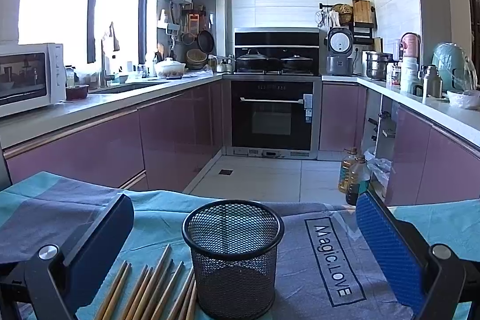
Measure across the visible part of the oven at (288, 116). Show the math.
Actual size ≈ 83.8 cm
Edges: (232, 115), (319, 117)
Apparent size = √((319 - 232)² + (117 - 115)²) = 87 px
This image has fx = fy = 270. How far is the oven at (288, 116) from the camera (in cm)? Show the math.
Depth = focal length · actual size / apparent size = 270 · 83.8 / 87 = 260.1 cm
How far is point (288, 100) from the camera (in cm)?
252.1
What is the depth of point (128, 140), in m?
1.167
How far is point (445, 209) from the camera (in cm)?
35.9
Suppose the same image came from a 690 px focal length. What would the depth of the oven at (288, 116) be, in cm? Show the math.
Depth = focal length · actual size / apparent size = 690 · 83.8 / 87 = 664.6 cm
